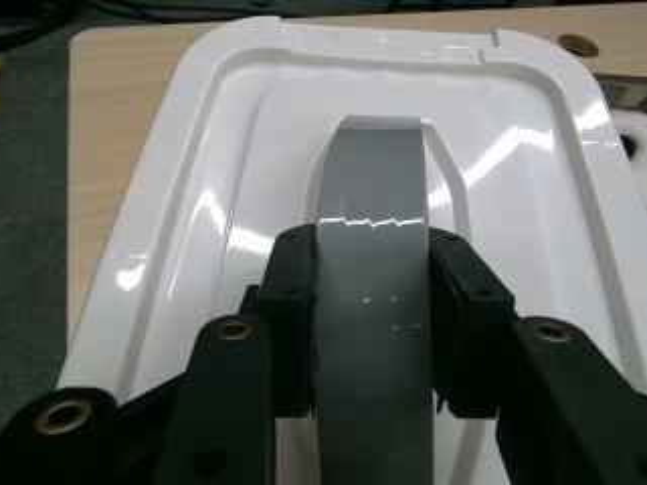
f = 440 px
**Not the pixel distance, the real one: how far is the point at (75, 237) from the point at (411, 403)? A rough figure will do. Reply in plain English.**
Around 28cm, point to point.

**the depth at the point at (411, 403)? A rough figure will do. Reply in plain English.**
The camera is 9cm from the point at (411, 403).

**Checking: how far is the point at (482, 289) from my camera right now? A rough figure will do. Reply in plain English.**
Depth: 8cm.

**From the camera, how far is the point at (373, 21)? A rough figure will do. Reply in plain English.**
The depth is 49cm.

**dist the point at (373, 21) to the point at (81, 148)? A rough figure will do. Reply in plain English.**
34cm

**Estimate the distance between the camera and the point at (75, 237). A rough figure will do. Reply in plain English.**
Maybe 30cm.

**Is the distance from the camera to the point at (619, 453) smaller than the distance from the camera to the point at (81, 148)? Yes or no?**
yes

